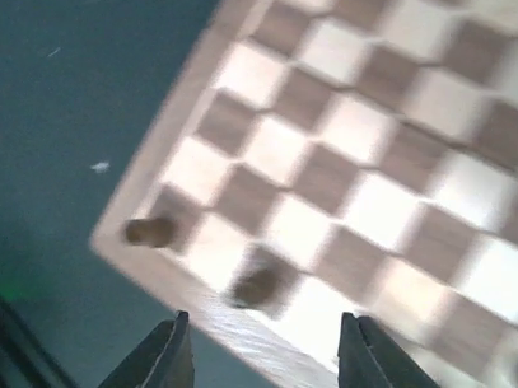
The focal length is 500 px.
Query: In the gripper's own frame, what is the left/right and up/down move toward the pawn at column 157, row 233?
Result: 5.5 cm left, 7.2 cm down.
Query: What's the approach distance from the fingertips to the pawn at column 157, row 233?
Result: 14.8 cm.
